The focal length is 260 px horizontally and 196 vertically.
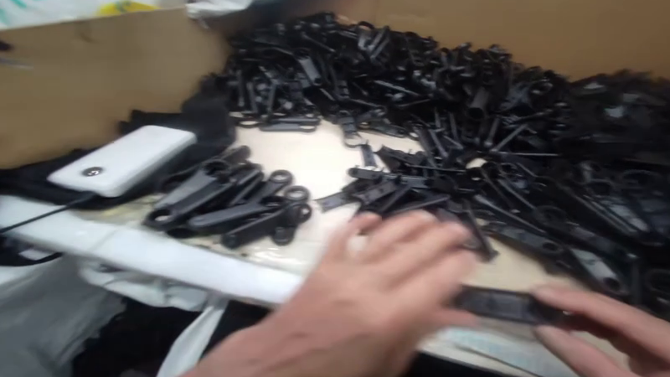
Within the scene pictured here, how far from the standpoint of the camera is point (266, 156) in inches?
15.19

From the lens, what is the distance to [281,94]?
459 mm

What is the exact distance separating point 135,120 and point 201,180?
0.696ft

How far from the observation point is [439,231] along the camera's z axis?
163 millimetres

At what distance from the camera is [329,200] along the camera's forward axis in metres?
0.326

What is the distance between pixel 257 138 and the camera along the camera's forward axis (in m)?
0.421

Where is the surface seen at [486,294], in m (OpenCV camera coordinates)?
(0.106, 0.097, 0.180)

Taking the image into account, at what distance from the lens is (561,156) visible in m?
0.358

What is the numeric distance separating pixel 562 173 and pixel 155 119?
0.580m

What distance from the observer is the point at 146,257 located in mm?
240

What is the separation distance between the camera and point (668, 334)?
12.4 cm

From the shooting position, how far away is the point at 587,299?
14.6cm

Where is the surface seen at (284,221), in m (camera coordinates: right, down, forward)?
(-0.052, 0.045, 0.285)

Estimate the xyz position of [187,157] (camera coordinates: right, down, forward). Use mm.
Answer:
(-180, -52, 334)
